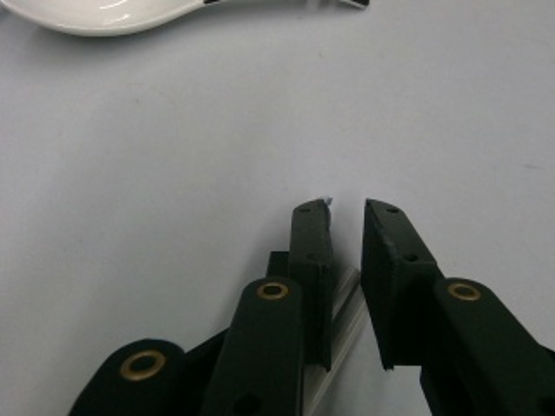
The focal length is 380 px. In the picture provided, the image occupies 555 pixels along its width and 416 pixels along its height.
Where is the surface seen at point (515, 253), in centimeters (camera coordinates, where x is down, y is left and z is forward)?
(1.5, -7.8, 11.6)

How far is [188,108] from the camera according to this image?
13.6cm

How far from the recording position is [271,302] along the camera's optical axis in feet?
0.213

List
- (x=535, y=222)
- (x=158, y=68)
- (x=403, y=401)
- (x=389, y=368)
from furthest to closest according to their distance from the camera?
(x=158, y=68)
(x=535, y=222)
(x=403, y=401)
(x=389, y=368)

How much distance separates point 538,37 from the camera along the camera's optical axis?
0.509 feet

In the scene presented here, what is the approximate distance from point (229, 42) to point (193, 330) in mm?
107

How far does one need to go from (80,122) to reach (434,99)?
5.01 inches

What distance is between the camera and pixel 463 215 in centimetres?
12.1

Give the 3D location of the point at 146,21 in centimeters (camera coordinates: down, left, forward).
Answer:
(-6.6, 4.6, 13.8)

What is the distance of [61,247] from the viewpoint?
116 millimetres

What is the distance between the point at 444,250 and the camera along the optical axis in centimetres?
11.6

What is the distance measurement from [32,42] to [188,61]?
0.057 meters

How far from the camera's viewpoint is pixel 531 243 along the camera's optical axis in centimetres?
11.8

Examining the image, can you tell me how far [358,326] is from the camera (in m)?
0.092

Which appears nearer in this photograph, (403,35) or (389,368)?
(389,368)

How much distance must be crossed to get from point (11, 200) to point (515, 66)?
0.625 ft

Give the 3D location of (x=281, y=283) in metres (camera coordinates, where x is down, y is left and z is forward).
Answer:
(0.014, -0.001, 0.069)

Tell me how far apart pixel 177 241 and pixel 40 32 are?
0.100 m

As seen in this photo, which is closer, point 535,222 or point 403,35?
point 535,222

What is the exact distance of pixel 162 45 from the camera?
0.483 feet

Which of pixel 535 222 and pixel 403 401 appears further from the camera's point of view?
pixel 535 222

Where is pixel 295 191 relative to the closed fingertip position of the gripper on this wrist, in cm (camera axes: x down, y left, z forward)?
(-1.3, 1.4, 1.2)

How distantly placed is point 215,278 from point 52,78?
0.094 meters

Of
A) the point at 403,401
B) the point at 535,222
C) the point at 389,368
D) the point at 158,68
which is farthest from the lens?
the point at 158,68

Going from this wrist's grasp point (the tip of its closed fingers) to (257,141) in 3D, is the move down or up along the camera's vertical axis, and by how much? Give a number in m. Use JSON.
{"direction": "up", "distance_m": 0.031}

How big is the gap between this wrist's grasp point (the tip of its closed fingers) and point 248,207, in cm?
3.2

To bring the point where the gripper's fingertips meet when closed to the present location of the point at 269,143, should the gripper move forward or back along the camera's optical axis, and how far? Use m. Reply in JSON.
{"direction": "forward", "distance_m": 0.019}
